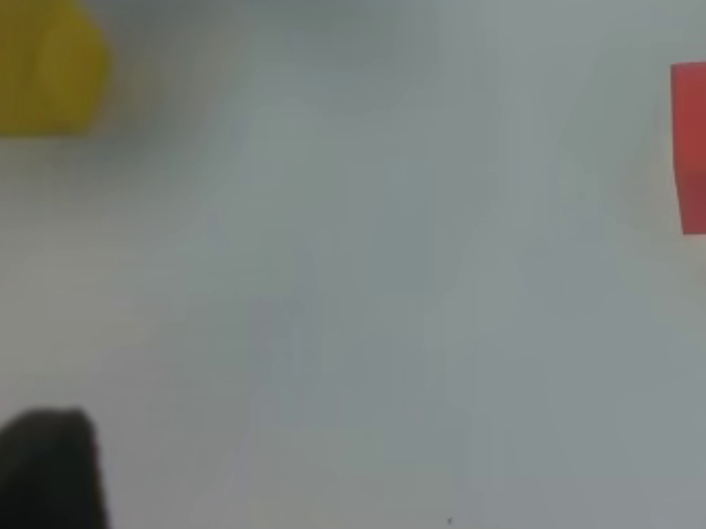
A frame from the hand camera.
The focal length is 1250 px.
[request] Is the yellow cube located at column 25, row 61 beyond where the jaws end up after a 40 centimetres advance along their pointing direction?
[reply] no
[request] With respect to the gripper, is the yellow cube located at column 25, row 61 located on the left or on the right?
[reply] left
